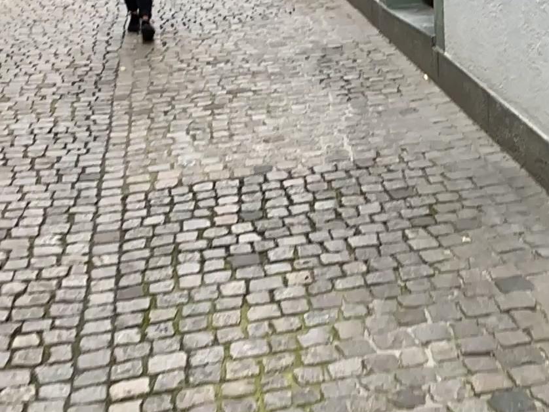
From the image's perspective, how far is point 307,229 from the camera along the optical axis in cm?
368

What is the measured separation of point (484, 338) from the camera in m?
2.78

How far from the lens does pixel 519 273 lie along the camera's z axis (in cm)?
313

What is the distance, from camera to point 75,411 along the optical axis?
2696mm

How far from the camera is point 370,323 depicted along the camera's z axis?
9.67ft

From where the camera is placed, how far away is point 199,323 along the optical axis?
309cm

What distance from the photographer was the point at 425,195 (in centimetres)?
386

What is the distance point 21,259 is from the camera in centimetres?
368

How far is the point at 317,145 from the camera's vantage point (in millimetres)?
4569
